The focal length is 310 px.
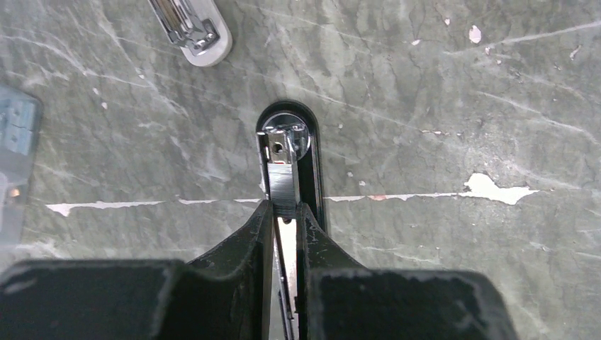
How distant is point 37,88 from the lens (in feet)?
0.692

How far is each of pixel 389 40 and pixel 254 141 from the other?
9.5cm

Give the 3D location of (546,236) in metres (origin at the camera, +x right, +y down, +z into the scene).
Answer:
(0.137, 0.036, 0.168)

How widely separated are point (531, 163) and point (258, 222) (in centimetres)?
15.0

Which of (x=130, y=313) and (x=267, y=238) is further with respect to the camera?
(x=267, y=238)

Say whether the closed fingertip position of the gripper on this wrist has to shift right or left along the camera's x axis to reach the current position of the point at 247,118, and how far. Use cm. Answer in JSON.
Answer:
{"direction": "left", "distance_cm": 2.6}

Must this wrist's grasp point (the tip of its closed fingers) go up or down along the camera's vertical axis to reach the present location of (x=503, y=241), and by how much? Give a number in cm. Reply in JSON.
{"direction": "down", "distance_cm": 2.3}

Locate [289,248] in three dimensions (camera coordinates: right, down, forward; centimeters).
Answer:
(-0.5, 3.6, 14.5)

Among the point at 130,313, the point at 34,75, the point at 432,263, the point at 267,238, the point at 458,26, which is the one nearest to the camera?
the point at 130,313

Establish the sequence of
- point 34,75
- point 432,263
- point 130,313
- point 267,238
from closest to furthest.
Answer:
point 130,313, point 267,238, point 432,263, point 34,75

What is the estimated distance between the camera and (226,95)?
0.186 meters

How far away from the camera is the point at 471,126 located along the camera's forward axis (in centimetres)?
16.4

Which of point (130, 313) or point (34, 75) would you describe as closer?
point (130, 313)

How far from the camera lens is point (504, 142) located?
162 millimetres

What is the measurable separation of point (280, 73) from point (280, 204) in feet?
0.260

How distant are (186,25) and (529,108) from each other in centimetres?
18.2

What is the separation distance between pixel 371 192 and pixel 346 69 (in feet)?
0.236

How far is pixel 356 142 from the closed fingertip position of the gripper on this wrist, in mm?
59

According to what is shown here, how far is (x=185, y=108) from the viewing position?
193 millimetres

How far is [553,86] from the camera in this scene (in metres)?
0.153

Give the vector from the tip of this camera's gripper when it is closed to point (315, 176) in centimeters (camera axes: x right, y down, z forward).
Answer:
(1.5, -1.5, 2.4)

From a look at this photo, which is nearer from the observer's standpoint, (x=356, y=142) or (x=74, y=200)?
(x=356, y=142)

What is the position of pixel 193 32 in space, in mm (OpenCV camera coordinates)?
(-54, -72, 156)

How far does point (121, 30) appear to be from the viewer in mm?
190

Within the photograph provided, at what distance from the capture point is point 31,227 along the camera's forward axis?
24.0 cm

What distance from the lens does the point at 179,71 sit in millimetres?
189

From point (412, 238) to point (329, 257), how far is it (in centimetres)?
11.9
